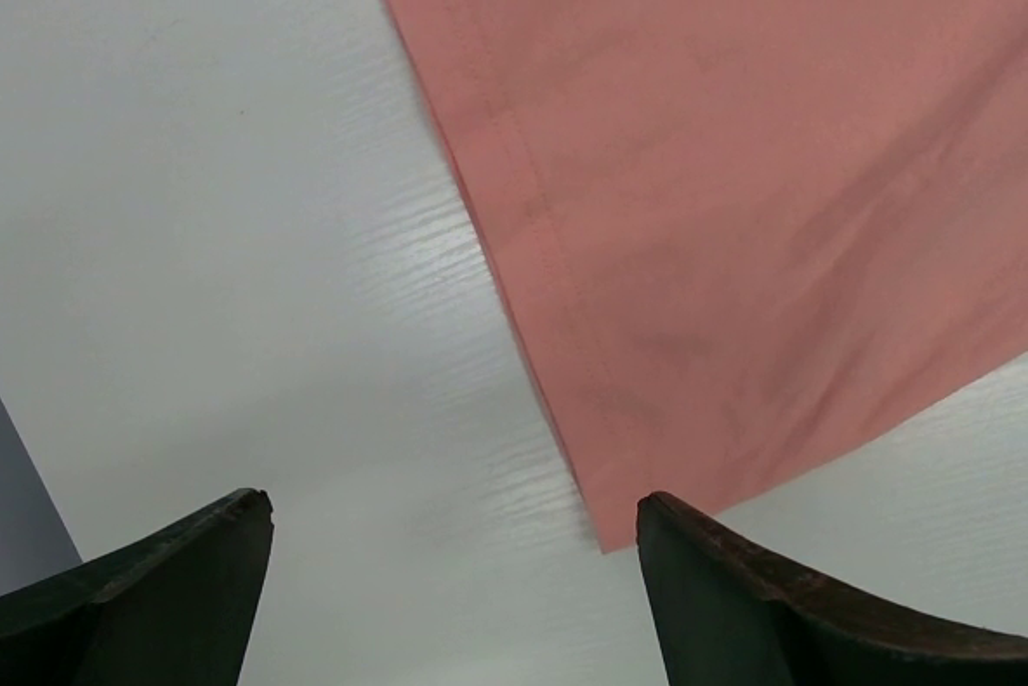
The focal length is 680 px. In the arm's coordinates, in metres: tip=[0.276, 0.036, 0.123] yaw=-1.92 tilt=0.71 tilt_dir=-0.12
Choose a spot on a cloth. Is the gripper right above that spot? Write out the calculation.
Cloth: at (747, 205)
Spot straight below the gripper: (519, 407)
Gap right in the image ~ 0.076 m
Gap up in the image ~ 0.069 m
Image right, in the arm's axes = (cos(yaw), sin(yaw)) = (cos(-1.92), sin(-1.92)) = (-0.342, -0.940)
Image up, in the arm's axes = (-sin(yaw), cos(yaw)) = (0.940, -0.342)
Move = gap right * image right + gap up * image up = 0.076 * (-0.342, -0.940) + 0.069 * (0.940, -0.342) = (0.039, -0.095) m
Goal = tip + move = (0.276, 0.036) + (0.039, -0.095) = (0.315, -0.059) m
Distance to move = sqrt(0.039**2 + (-0.095)**2) = 0.103 m
Lined up (within 0.02 m)? 0.103 >= 0.02, so no
